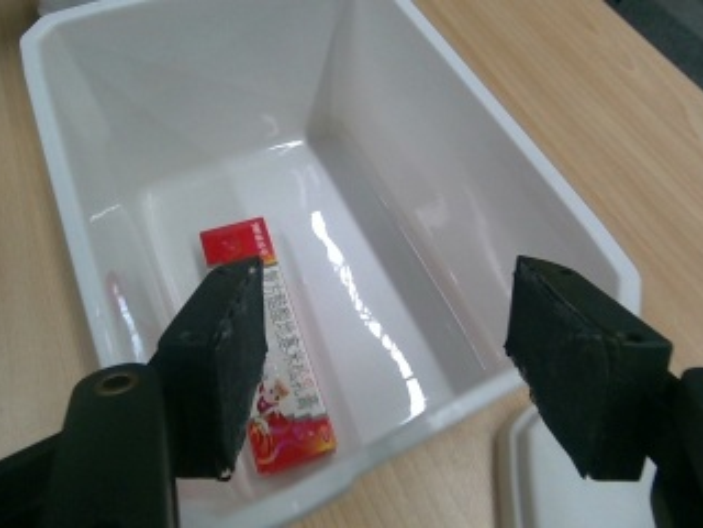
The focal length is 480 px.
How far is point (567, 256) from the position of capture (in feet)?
0.63

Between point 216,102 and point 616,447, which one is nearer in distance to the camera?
point 616,447

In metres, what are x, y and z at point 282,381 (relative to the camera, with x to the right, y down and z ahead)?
(-0.036, 0.061, 0.248)

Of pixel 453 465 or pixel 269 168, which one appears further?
pixel 269 168

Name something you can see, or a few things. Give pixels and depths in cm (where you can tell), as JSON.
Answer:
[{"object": "bin", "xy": [453, 185]}, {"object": "packet", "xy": [282, 364], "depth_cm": 25.2}]

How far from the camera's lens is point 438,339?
0.29 m

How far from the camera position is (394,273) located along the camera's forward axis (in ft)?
1.01

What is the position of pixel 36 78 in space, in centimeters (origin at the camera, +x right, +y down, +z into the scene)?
(-13.6, -8.0, 20.2)

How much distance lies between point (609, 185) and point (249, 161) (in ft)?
0.88

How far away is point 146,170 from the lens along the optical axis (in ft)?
1.01

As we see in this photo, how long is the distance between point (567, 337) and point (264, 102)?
0.910ft

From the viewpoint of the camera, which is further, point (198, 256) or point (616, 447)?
point (198, 256)

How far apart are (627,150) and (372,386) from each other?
278 mm

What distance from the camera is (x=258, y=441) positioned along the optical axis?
9.24 inches

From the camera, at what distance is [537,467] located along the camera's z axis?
0.23m

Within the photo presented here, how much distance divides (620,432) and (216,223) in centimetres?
28.2

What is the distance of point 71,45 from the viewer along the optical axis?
8.98 inches

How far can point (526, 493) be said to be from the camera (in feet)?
0.76
